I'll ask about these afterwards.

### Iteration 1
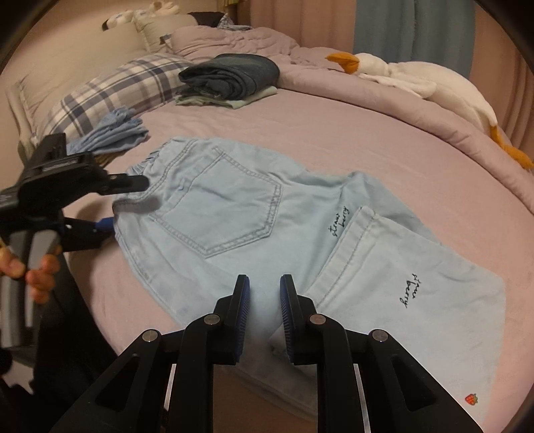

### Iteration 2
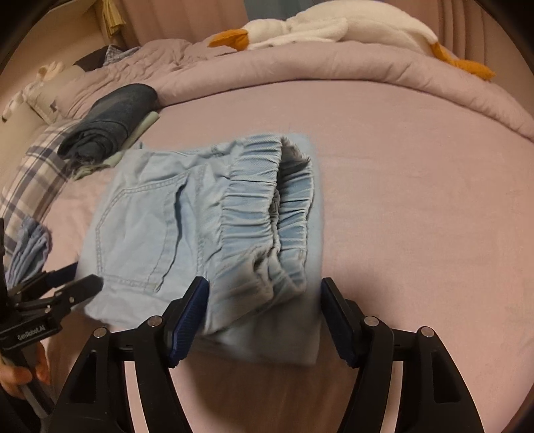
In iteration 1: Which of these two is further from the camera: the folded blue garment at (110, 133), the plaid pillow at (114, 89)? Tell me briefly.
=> The plaid pillow, by depth.
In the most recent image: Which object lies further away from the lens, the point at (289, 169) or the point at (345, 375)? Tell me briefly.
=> It would be the point at (289, 169).
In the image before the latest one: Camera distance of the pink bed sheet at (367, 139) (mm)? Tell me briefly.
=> 328 mm or so.
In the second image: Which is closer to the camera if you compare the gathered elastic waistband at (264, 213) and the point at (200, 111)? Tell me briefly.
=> The gathered elastic waistband at (264, 213) sits closer.
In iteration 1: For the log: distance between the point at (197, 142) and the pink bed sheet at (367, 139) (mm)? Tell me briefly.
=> It's about 297 mm.
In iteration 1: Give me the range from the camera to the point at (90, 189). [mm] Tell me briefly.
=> 149 mm.
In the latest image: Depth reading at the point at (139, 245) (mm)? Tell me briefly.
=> The point at (139, 245) sits about 132 mm away.
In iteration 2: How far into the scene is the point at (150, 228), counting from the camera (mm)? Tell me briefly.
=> 136 mm or so.
